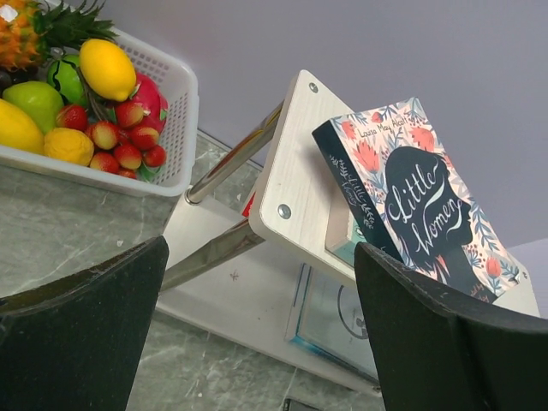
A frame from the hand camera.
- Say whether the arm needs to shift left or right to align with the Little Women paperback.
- Right.
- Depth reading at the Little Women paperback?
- 27.5 cm.
